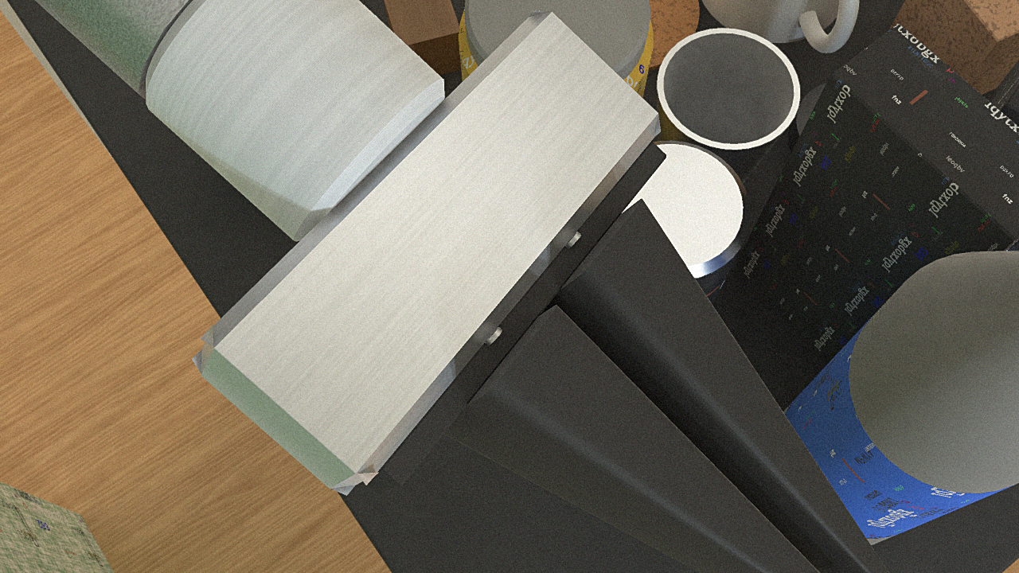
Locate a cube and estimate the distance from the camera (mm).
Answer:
(427, 31), 563 mm

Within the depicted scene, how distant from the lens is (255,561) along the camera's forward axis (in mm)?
1370

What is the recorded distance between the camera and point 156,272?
5.022 ft

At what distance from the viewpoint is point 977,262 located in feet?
1.039

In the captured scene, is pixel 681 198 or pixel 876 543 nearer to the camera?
pixel 681 198

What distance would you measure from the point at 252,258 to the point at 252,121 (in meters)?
0.343

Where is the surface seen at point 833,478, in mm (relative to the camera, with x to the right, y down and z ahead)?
(131, 78, 407)

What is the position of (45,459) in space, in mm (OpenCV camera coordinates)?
(-654, 244, 1425)

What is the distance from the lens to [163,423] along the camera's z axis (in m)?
1.442

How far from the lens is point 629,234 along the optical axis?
0.788 ft

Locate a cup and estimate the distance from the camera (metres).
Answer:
[727, 95], 0.545 metres

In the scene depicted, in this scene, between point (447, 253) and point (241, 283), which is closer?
point (447, 253)

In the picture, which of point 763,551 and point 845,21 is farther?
point 845,21

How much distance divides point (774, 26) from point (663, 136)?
0.419 feet

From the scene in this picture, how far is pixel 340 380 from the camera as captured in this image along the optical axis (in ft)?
0.698

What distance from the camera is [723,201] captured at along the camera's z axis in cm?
42.5

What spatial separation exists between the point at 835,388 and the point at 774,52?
197mm

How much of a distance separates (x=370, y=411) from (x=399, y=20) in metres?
0.395

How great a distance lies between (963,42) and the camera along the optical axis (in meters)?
0.544
